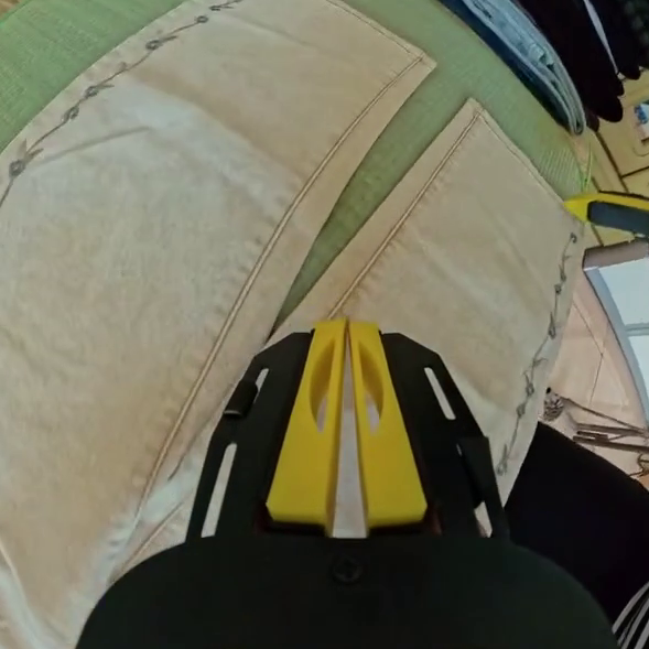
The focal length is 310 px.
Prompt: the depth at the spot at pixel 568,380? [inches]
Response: ~51.7in

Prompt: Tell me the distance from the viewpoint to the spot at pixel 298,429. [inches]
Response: ~3.1in

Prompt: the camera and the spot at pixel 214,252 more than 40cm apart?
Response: No

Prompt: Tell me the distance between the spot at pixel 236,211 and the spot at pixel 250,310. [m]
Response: ~0.063m

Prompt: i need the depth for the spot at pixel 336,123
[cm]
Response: ~21.4cm

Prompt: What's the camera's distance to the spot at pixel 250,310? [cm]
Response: ~17.5cm

